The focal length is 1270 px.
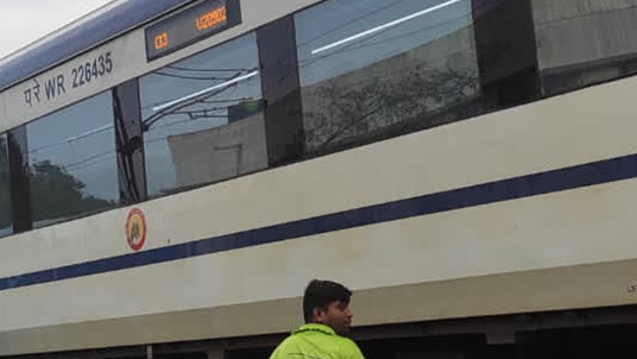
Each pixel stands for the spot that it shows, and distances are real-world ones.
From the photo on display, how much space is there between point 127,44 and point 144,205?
4.13 ft

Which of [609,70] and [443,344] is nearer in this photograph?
[609,70]

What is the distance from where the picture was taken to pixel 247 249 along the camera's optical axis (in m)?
7.99

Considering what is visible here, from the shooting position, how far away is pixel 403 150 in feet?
22.8

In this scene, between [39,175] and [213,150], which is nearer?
[213,150]

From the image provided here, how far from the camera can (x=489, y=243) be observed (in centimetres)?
640

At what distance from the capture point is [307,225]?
24.8ft

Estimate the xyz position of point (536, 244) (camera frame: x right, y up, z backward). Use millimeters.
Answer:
(1040, -309, -6177)

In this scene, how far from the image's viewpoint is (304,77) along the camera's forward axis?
7.70 meters

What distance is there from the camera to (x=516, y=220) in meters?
6.27

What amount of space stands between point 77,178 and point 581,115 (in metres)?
4.92

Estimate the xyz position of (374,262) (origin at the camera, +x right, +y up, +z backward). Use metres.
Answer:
(0.31, -0.46, -7.05)

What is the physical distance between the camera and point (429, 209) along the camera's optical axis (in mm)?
6725

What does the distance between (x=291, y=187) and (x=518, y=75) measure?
187 centimetres

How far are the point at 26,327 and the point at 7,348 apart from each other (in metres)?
0.49

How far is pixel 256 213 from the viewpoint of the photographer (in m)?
7.96

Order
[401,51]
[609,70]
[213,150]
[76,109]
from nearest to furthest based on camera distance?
[609,70]
[401,51]
[213,150]
[76,109]

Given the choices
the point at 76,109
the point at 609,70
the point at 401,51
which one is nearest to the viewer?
the point at 609,70

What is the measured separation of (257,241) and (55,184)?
281 cm

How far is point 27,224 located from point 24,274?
16.4 inches

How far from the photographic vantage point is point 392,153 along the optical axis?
276 inches

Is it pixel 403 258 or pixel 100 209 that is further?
pixel 100 209

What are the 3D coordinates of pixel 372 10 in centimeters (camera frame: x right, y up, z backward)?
(31, 97, -725)
